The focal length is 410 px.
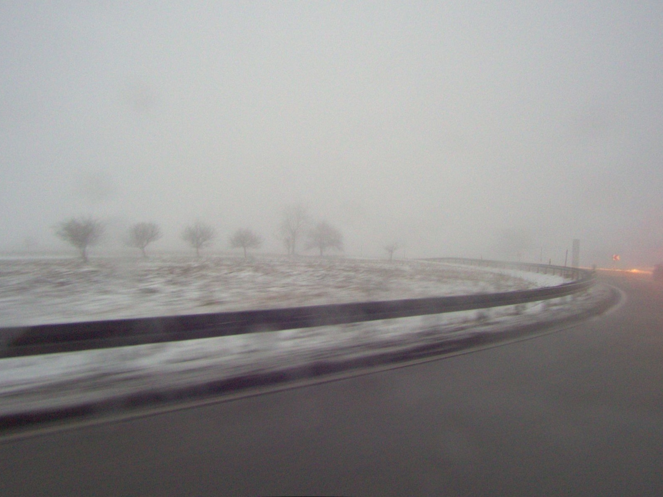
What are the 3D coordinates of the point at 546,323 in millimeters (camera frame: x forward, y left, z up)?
(9805, -5001, -1685)

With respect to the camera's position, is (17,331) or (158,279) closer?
(17,331)

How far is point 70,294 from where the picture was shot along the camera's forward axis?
1198 cm

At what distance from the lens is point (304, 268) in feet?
96.4

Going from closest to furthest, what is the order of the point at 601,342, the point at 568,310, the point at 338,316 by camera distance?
1. the point at 338,316
2. the point at 601,342
3. the point at 568,310

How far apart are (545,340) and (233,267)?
74.1ft

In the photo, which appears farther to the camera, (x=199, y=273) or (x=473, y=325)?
(x=199, y=273)

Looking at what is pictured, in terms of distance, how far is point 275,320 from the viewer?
18.6 ft

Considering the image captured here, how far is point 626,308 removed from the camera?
503 inches

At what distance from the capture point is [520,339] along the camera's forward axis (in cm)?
753

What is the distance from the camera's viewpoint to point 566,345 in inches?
287

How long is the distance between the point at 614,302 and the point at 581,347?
375 inches

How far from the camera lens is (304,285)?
16157 millimetres

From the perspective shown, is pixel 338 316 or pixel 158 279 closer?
pixel 338 316

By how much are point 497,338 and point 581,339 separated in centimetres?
159

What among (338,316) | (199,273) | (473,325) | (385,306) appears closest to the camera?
(338,316)

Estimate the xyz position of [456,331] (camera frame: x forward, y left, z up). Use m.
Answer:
(7.81, -2.33, -1.50)

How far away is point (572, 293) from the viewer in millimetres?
14110

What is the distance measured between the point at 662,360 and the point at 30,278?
2133 cm

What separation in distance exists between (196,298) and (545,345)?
8.96m

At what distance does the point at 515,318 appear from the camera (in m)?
9.72

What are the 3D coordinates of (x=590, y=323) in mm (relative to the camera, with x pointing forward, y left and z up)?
(9829, -6000, -1676)

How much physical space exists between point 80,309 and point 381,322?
294 inches
